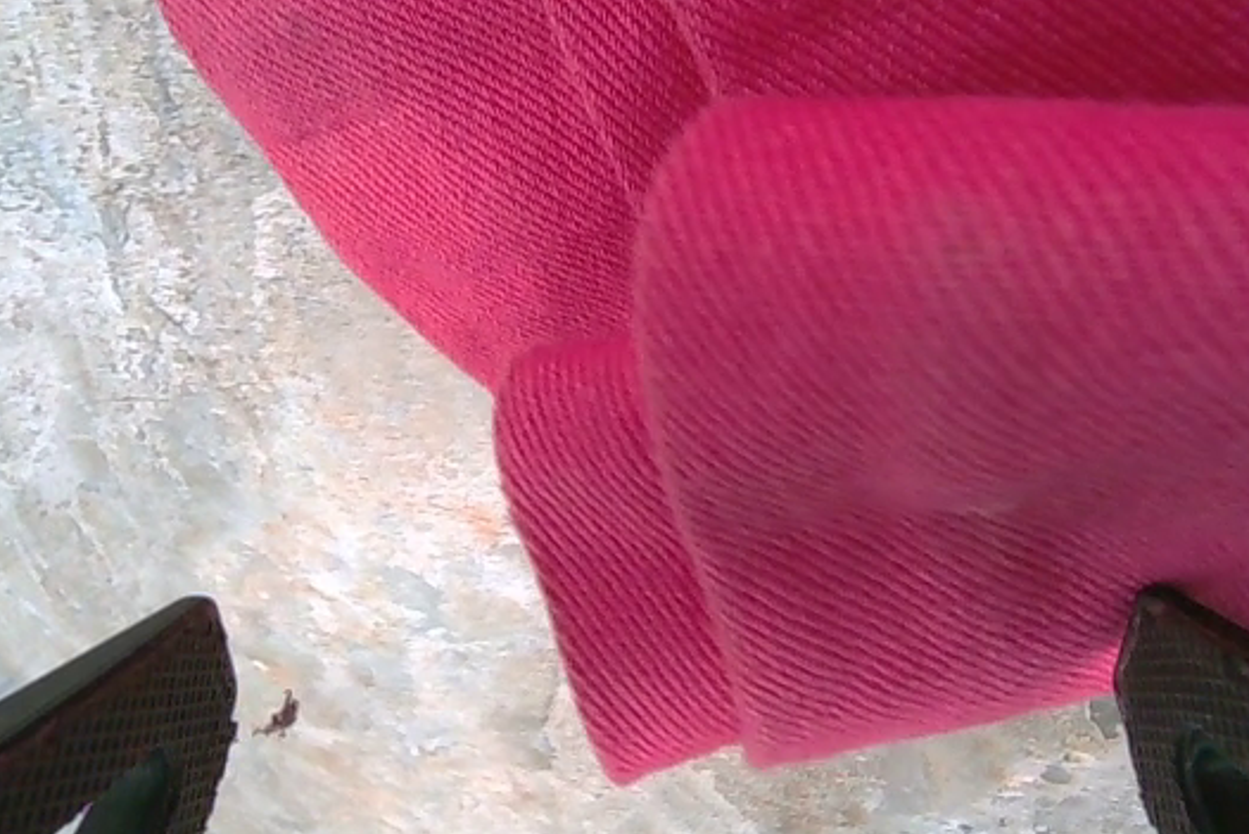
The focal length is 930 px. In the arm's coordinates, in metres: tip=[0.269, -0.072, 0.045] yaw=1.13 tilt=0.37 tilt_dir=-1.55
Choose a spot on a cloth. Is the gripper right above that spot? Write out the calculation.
Cloth: pixel (886, 143)
Spot straight below the gripper: (674, 645)
Offset right in the image ≈ 0.012 m
Offset up in the image ≈ 0.049 m
Image right, in the arm's axes = (cos(yaw), sin(yaw)) = (cos(1.13), sin(1.13)) = (0.427, 0.904)
Image up, in the arm's axes = (-sin(yaw), cos(yaw)) = (-0.904, 0.427)
Move = offset right × image right + offset up × image up = 0.012 × (0.427, 0.904) + 0.049 × (-0.904, 0.427) = (-0.039, 0.032) m
Target = tip + move = (0.269, -0.072) + (-0.039, 0.032) = (0.230, -0.040) m
Length of the move = √((-0.039)² + 0.032²) = 0.050 m
Lined up (within 0.02 m)? 0.050 ≥ 0.02, so no
